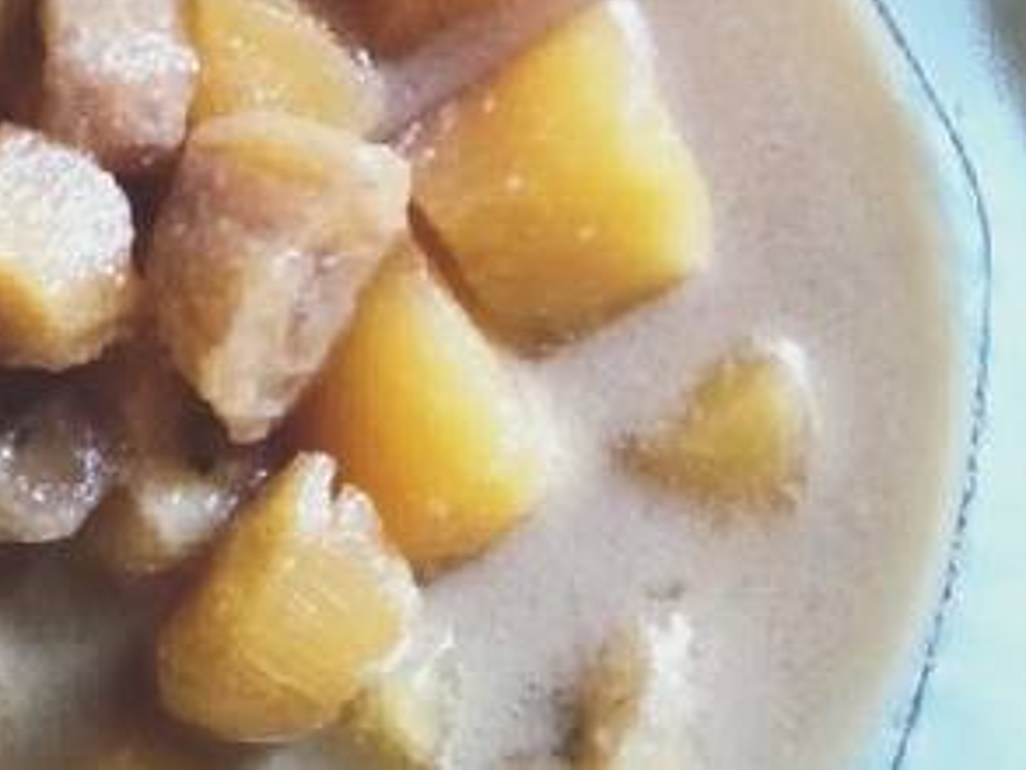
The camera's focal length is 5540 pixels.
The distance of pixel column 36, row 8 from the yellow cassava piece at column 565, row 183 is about 5 centimeters.
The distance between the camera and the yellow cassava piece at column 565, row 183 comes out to 52 centimeters.
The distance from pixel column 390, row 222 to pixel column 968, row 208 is 7 centimeters.
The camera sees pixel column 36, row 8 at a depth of 53 centimeters.
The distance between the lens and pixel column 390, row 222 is 51 centimeters.
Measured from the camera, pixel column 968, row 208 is 55 centimeters away.
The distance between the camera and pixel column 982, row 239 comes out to 54 centimeters.
